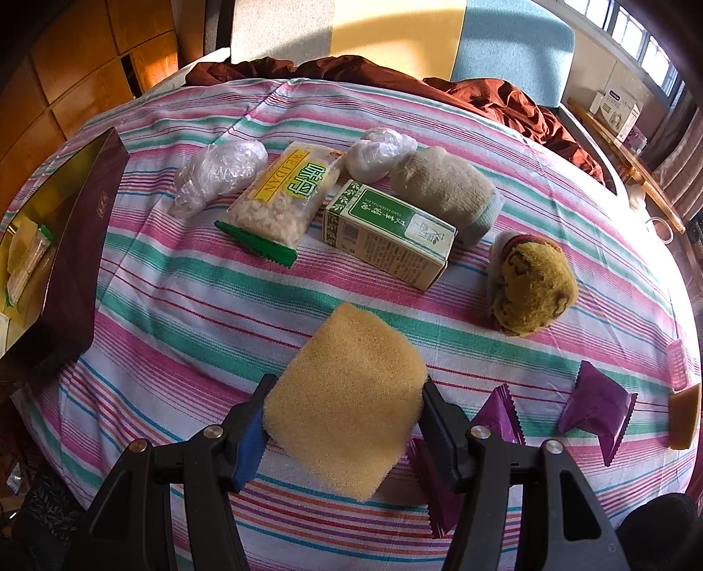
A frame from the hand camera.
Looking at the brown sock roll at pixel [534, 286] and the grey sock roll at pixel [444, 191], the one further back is the grey sock roll.
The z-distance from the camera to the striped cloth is five inches.
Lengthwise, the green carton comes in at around three inches.
